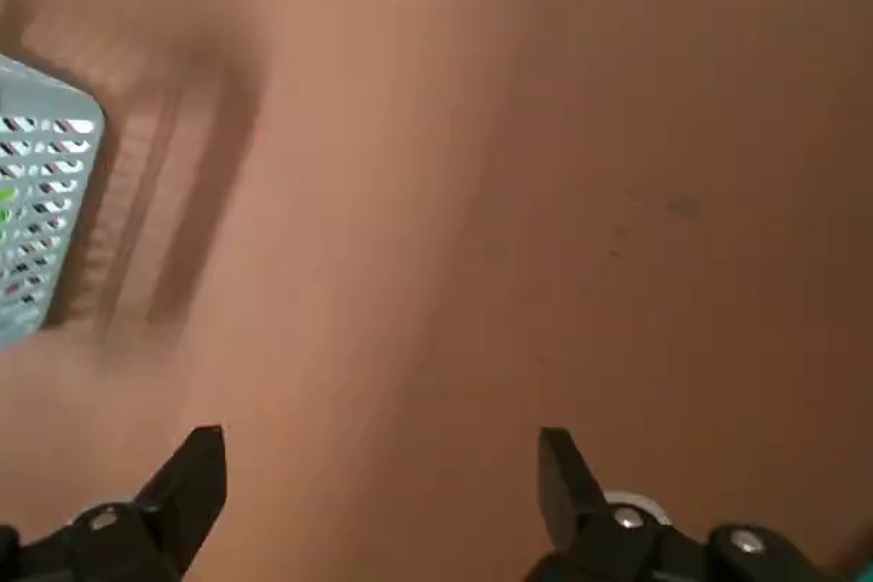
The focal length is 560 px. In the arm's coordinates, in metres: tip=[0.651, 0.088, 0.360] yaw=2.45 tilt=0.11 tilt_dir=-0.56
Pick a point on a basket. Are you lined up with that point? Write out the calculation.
Basket: pixel (20, 224)
Going straight down, the gripper lands at: (451, 249)
Error right in the picture: about -0.352 m
Error up in the picture: about 0.032 m
Picture right, in the arm's axes = (cos(yaw), sin(yaw)) = (cos(2.45), sin(2.45)) = (-0.770, 0.638)
Picture up, in the arm's axes = (-sin(yaw), cos(yaw)) = (-0.638, -0.770)
Move = error right * picture right + error up * picture up = -0.352 * (-0.770, 0.638) + 0.032 * (-0.638, -0.770) = (0.251, -0.249) m
Goal = tip + move = (0.651, 0.088) + (0.251, -0.249) = (0.902, -0.161) m
Length of the move = sqrt(0.251^2 + (-0.249)^2) = 0.354 m
Lined up (within 0.02 m)? 0.354 >= 0.02, so no
